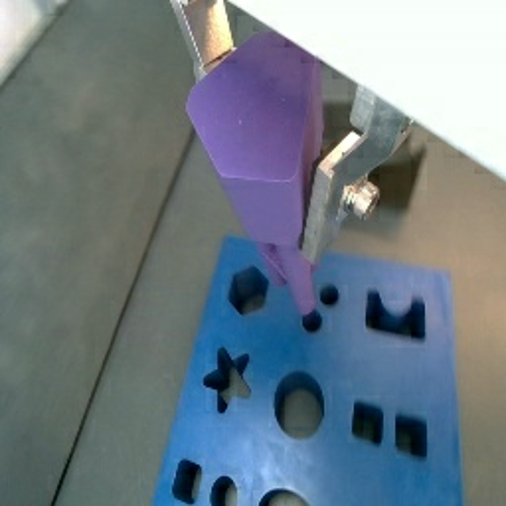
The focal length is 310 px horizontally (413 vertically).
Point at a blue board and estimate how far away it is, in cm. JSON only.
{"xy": [378, 366], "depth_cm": 26.6}
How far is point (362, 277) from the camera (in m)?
0.302
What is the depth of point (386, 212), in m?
0.386
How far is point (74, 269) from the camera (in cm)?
36.2
